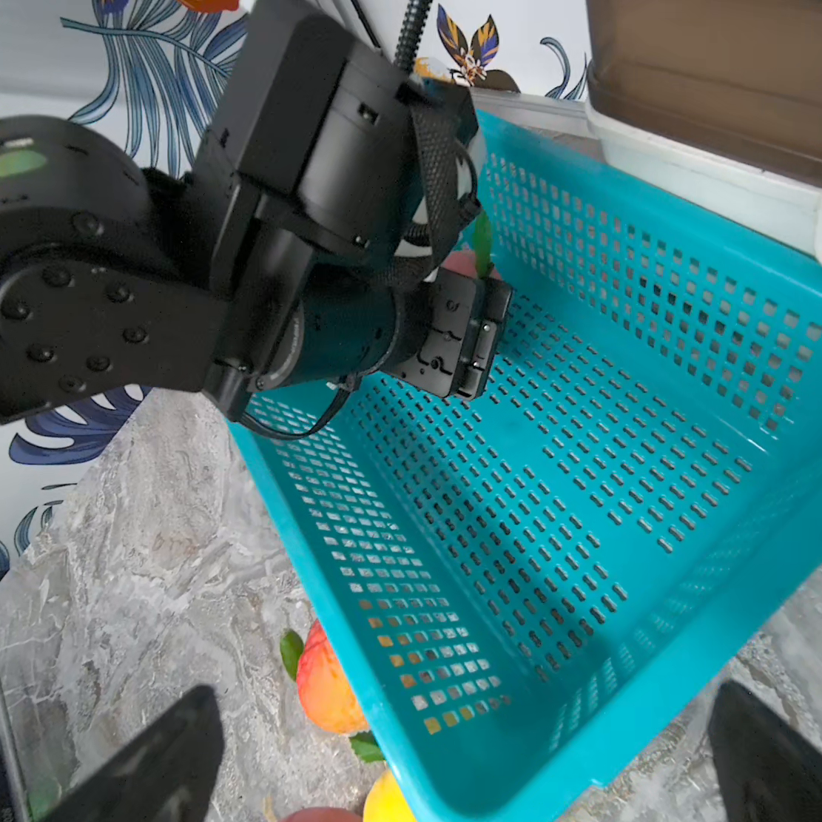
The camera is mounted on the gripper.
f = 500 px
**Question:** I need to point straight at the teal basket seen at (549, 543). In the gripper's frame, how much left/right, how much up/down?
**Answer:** Right: 4.7 cm, then down: 11.2 cm.

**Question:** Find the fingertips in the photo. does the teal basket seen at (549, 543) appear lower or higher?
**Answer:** Higher.

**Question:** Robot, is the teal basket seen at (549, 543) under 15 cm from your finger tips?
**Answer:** No.

